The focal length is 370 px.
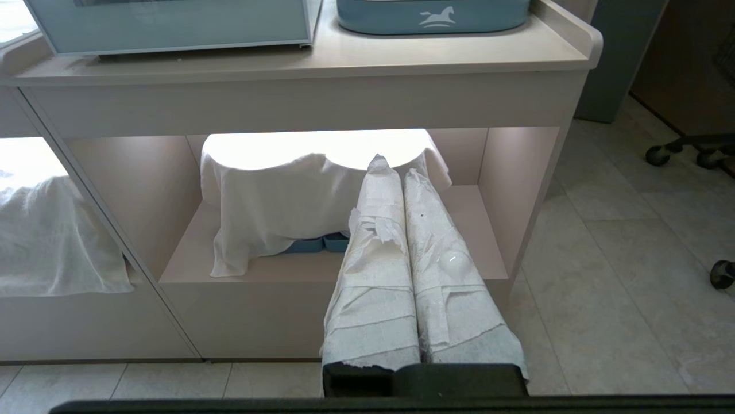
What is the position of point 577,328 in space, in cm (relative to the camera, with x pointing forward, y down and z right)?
(121.5, 39.5, 68.2)

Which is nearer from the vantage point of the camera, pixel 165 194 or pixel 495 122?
pixel 495 122

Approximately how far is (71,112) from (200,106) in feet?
0.686

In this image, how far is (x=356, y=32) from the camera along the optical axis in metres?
0.635

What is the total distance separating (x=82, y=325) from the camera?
0.997 m

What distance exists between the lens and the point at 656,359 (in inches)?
44.93

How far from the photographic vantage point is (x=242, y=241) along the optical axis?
880mm

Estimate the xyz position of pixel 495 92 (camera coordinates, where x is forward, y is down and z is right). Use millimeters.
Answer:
(550, -169, 186)

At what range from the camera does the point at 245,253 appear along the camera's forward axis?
0.893 m

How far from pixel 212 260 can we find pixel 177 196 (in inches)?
7.79

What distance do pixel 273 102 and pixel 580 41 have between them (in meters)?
0.458

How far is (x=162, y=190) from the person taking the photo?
0.899 m

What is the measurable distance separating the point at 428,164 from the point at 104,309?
35.16 inches

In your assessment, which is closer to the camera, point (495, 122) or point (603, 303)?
point (495, 122)

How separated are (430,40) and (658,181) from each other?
5.406ft

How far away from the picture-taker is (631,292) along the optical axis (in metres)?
1.308

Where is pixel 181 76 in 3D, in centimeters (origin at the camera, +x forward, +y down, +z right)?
(53.4, -18.7, -27.1)

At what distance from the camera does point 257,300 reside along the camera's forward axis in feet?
3.016

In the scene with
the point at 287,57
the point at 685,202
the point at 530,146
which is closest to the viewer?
the point at 287,57

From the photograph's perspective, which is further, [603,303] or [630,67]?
[630,67]

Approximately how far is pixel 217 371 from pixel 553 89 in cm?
115.1

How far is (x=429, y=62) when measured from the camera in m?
0.525

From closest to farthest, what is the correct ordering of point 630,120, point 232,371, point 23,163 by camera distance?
point 23,163 → point 232,371 → point 630,120
